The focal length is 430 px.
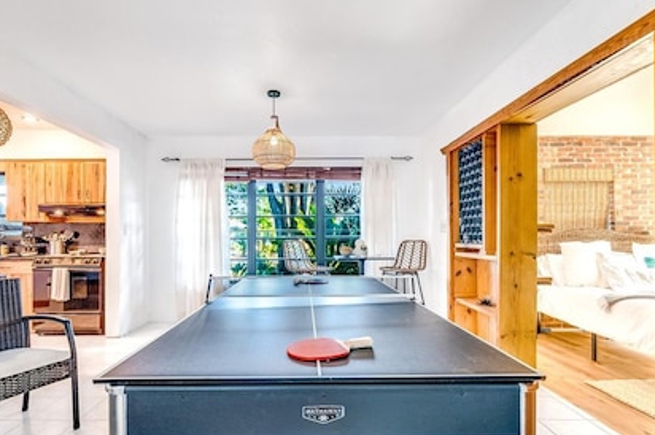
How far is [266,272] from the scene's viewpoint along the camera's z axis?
6.18m

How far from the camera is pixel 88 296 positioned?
4986 mm

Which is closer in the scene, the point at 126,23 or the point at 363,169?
the point at 126,23

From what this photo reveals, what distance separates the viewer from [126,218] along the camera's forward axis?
509 centimetres

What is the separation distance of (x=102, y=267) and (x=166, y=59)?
2910 millimetres

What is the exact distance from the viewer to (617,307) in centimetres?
363

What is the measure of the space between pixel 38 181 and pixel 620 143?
7.35 m

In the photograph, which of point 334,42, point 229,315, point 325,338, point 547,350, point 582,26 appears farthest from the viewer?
point 547,350

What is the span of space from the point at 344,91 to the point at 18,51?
2591mm

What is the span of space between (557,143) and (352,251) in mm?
2895

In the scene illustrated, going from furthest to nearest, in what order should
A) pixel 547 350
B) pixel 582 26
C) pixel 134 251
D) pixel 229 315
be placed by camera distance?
1. pixel 134 251
2. pixel 547 350
3. pixel 582 26
4. pixel 229 315

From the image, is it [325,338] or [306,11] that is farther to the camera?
[306,11]

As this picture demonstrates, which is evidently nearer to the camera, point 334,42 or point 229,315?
point 229,315

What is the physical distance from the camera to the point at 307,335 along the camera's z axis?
5.27 feet

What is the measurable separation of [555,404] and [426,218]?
125 inches

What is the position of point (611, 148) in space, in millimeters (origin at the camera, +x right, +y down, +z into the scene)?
(3504, -844, 5557)

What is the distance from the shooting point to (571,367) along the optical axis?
3773mm

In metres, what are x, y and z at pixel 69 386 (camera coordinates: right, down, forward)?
(-2.06, 1.35, 3.29)

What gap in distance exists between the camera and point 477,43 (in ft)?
10.3

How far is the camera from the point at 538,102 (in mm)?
3011

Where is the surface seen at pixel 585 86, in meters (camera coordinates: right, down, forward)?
(1.55, -0.79, 2.72)

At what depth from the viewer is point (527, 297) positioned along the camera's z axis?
3.48 metres

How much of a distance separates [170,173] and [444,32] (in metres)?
4.15
